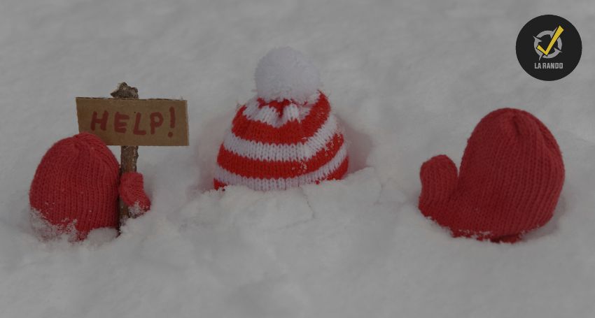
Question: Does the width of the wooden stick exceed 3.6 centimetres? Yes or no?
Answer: No.

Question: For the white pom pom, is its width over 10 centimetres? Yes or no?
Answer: No.

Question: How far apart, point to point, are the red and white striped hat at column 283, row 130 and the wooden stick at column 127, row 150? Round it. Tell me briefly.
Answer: Approximately 14 centimetres.

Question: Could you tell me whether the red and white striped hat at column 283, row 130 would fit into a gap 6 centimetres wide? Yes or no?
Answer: No.

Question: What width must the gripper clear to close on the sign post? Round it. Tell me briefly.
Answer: Close to 9 centimetres.

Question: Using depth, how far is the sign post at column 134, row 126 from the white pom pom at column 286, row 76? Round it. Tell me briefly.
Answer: Around 14 centimetres.

